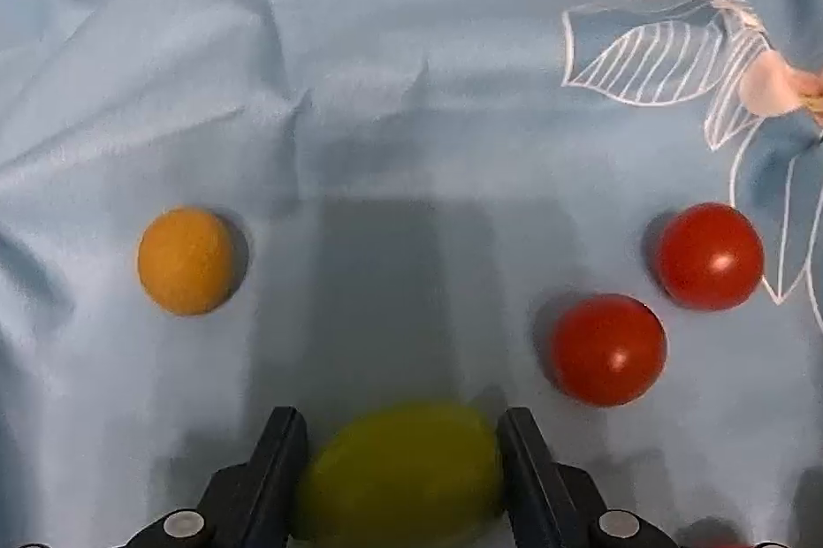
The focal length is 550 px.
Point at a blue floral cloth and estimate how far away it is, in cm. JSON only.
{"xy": [441, 45], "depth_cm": 14.7}
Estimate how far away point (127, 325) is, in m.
0.134
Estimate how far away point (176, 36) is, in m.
0.151
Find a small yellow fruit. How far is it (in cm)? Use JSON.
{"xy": [186, 248], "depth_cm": 12.5}
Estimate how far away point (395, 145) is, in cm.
14.9
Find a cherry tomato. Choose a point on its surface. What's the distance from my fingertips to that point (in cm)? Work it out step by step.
Where the fingertips would meet: pixel (405, 423), depth ~ 13.1 cm
Cherry tomato: pixel (608, 345), depth ~ 11.7 cm
Ahead = object depth - fingertip depth = 11.7 - 13.1 = -1.4 cm
Right of the fingertips ~ 4.6 cm
Down from the fingertips ~ -2.1 cm
Distance = sqrt(ahead**2 + right**2 + down**2) = sqrt((-1.4)**2 + 4.6**2 + (-2.1)**2) = 5.2 cm
